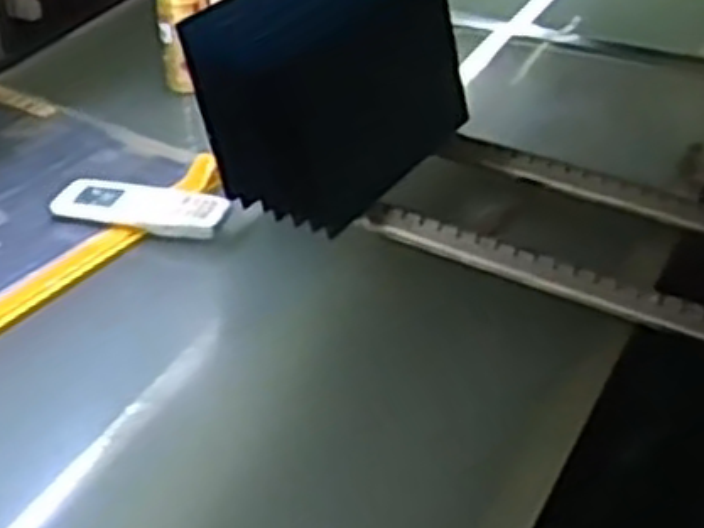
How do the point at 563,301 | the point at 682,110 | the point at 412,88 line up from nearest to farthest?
the point at 563,301, the point at 412,88, the point at 682,110

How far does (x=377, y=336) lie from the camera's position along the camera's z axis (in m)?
1.012

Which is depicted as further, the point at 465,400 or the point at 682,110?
the point at 682,110

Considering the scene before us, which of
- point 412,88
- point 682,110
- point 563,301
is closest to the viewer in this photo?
point 563,301

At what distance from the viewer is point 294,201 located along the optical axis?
3.397 ft

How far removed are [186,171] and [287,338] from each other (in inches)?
8.26

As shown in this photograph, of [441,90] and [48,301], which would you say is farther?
[441,90]

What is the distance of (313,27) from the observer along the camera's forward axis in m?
1.013

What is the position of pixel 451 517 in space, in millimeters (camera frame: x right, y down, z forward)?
(82, 209, 951)

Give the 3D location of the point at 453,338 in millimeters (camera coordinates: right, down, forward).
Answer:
(88, 65, 998)

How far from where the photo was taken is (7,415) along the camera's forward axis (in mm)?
912

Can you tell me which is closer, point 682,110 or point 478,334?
point 478,334

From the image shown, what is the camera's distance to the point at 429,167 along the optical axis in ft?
3.730

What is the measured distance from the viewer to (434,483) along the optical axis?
98.2 centimetres

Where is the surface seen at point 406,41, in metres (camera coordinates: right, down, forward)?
(0.051, -0.211, 1.075)

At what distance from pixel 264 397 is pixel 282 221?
155mm

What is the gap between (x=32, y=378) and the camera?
93.5 centimetres

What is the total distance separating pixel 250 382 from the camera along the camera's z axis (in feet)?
3.316

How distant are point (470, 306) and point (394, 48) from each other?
258mm

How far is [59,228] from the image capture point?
3.425ft

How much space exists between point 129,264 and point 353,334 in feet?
0.679

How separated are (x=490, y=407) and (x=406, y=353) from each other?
0.287 ft

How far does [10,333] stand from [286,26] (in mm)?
349
